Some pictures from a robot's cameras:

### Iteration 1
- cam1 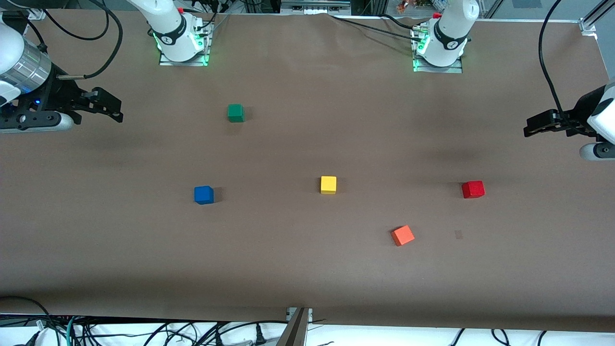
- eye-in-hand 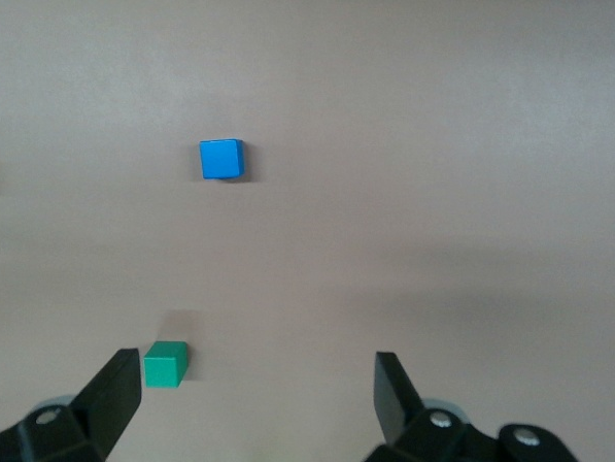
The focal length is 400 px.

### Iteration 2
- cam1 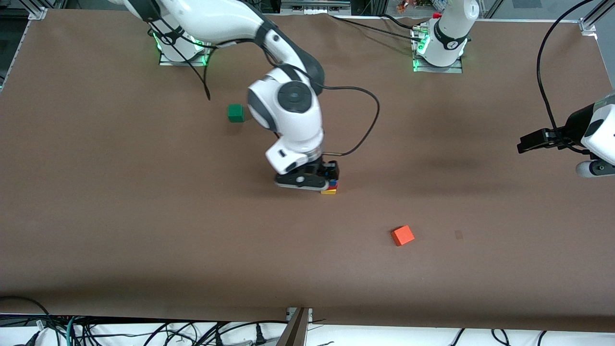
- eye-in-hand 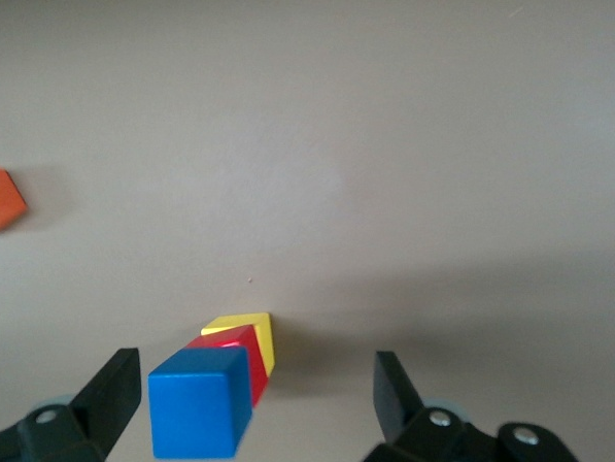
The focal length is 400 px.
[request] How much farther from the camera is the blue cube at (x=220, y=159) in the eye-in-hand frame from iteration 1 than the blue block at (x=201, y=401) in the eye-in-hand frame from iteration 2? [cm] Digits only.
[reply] 31.1
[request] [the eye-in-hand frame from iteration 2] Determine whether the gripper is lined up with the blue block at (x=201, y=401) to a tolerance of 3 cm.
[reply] no
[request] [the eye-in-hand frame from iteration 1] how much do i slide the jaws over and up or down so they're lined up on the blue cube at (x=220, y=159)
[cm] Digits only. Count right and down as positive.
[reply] -7.3, -9.0
